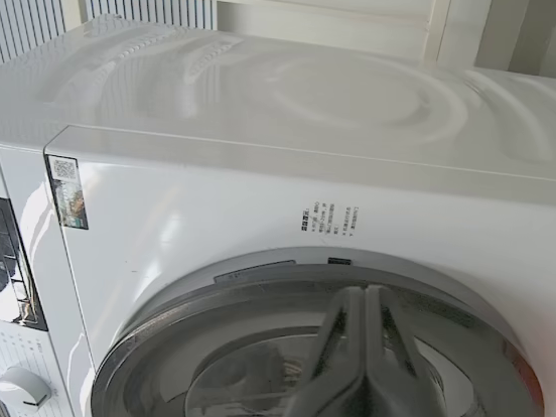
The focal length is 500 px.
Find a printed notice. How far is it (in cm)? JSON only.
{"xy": [329, 219], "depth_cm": 42.5}
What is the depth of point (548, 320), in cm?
48.8
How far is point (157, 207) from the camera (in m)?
0.418
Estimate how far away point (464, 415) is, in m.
0.514
